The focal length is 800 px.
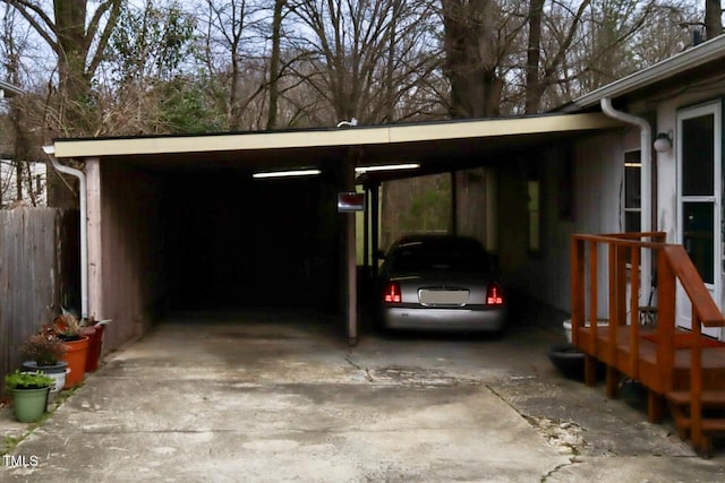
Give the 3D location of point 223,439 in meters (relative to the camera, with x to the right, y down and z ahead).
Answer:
(-0.98, 1.40, 5.68)

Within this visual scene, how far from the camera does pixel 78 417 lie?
20.4 ft

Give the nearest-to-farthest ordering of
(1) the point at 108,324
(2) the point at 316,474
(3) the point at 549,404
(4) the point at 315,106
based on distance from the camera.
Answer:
(2) the point at 316,474
(3) the point at 549,404
(1) the point at 108,324
(4) the point at 315,106

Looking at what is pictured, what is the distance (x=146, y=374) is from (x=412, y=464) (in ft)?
12.0

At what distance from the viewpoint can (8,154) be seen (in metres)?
14.2

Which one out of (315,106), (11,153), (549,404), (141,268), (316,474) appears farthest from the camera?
(315,106)

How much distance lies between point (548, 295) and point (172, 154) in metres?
5.66

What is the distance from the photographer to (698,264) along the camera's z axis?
23.4ft

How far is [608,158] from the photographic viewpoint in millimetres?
8914

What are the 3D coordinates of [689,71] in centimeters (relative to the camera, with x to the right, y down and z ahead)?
(266, -138, 652)

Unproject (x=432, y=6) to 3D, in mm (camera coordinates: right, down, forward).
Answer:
(1541, -5211, 17750)

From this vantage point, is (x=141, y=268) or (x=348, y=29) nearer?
(x=141, y=268)

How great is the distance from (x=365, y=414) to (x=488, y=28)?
13101 mm

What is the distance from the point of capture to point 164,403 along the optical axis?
673 centimetres

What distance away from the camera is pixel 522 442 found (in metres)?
5.64

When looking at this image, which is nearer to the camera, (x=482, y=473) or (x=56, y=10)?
(x=482, y=473)

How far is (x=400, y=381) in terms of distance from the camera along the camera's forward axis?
7648 mm

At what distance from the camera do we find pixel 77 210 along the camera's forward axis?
360 inches

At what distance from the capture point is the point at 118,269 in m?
9.41

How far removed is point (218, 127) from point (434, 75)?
5.66 metres

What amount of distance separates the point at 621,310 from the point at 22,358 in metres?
5.39

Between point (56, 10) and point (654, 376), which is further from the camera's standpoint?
point (56, 10)

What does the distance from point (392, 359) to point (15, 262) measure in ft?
13.0
